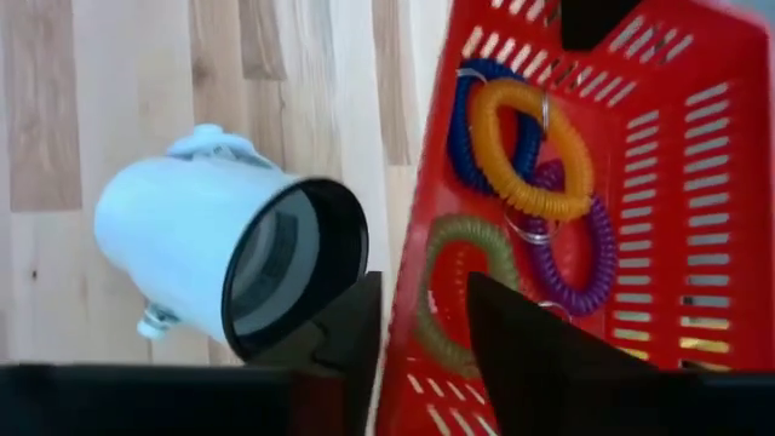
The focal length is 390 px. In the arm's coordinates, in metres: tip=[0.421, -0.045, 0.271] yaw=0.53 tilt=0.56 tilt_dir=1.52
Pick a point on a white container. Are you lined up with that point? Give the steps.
White container: at (233, 235)
Going straight down, the gripper lands at: (323, 271)
Gap right in the image ≈ -0.055 m
Gap up in the image ≈ 0.018 m
Image right, in the arm's axes = (cos(yaw), sin(yaw)) = (cos(0.53), sin(0.53)) = (0.863, 0.506)
Image up, in the arm's axes = (-sin(yaw), cos(yaw)) = (-0.506, 0.863)
Move = gap right * image right + gap up * image up = -0.055 * (0.863, 0.506) + 0.018 * (-0.506, 0.863) = (-0.057, -0.012) m
New position = tip + move = (0.421, -0.045) + (-0.057, -0.012) = (0.364, -0.057) m
Distance to move = sqrt((-0.057)^2 + (-0.012)^2) = 0.058 m
Lined up (within 0.02 m)? 0.058 >= 0.02, so no
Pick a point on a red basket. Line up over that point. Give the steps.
Red basket: at (660, 96)
Going straight down, the gripper lands at: (323, 271)
Gap right in the image ≈ 0.104 m
Gap up in the image ≈ 0.073 m
Image right, in the arm's axes = (cos(yaw), sin(yaw)) = (cos(0.53), sin(0.53)) = (0.863, 0.506)
Image up, in the arm's axes = (-sin(yaw), cos(yaw)) = (-0.506, 0.863)
Move = gap right * image right + gap up * image up = 0.104 * (0.863, 0.506) + 0.073 * (-0.506, 0.863) = (0.053, 0.116) m
New position = tip + move = (0.421, -0.045) + (0.053, 0.116) = (0.474, 0.071) m
Distance to move = sqrt(0.053^2 + 0.116^2) = 0.128 m
Lined up already (within 0.02 m)? 0.128 >= 0.02, so no
